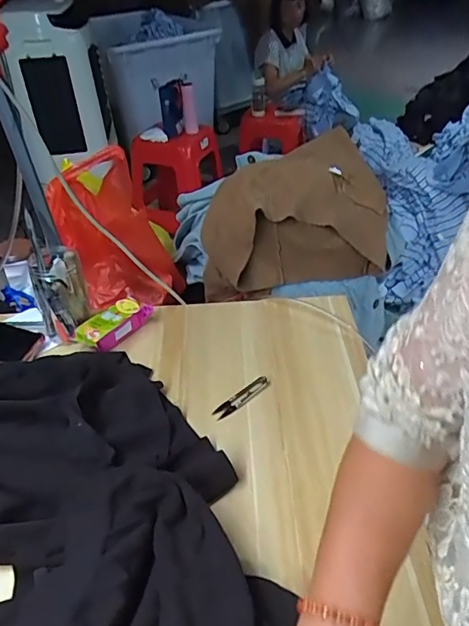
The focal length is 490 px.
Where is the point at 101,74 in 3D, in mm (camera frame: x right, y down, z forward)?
(-635, -1139, 2360)

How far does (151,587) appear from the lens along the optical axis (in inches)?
18.81

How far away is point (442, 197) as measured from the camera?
2.023 meters

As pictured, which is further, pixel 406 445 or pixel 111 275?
pixel 111 275

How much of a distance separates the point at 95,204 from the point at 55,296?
282mm

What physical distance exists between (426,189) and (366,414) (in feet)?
6.195

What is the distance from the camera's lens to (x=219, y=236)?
97.6 cm

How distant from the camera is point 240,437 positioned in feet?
2.289

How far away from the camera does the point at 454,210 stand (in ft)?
6.655

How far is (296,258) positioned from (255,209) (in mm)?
138

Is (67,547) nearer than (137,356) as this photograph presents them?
Yes

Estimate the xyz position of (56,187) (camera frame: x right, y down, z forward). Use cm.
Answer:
(-33.8, -23.9, 94.2)

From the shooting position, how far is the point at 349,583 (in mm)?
358

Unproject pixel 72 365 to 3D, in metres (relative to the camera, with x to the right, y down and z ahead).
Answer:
(-0.243, 0.078, 0.738)

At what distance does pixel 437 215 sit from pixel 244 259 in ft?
4.467

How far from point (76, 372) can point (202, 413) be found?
7.53 inches

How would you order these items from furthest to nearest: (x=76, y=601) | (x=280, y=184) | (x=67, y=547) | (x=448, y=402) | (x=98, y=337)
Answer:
(x=280, y=184)
(x=98, y=337)
(x=67, y=547)
(x=76, y=601)
(x=448, y=402)

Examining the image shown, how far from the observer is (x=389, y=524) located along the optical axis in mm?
371

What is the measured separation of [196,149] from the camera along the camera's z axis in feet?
7.268

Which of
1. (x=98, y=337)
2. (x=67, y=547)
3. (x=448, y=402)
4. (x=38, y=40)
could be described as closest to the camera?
(x=448, y=402)

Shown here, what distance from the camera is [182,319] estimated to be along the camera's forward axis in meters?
0.898

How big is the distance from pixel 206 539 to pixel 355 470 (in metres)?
0.230

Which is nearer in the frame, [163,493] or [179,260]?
[163,493]
